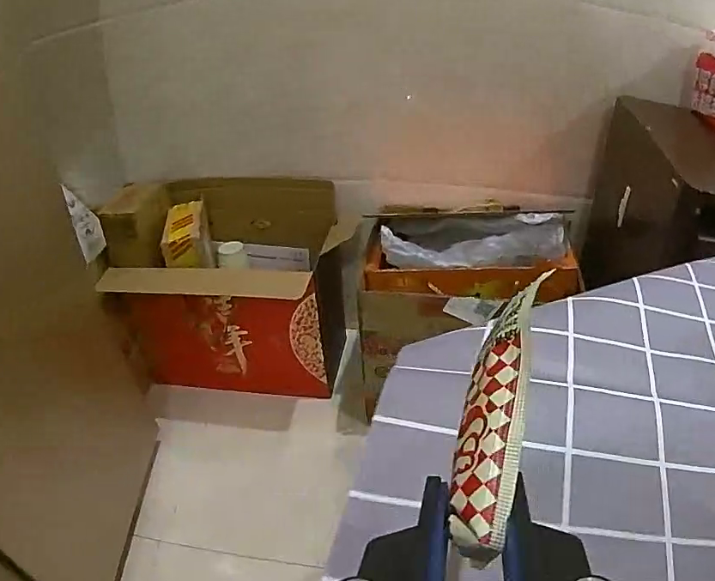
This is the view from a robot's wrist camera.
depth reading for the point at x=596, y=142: 36 inches
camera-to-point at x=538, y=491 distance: 6 inches
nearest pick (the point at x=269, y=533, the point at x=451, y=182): The point at x=269, y=533
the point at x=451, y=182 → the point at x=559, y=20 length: 15 inches
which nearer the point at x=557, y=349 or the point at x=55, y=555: The point at x=557, y=349
